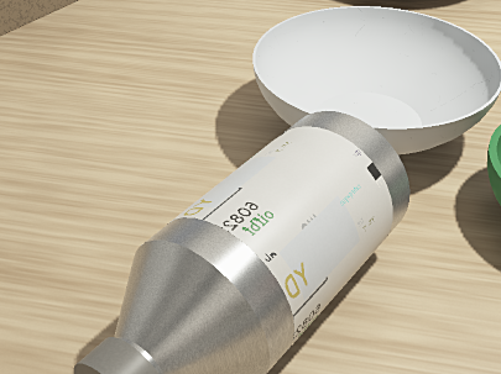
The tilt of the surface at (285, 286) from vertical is 35 deg.
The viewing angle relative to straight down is 51 deg.
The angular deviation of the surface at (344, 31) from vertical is 30 deg.
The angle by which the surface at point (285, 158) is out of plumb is 80 deg.
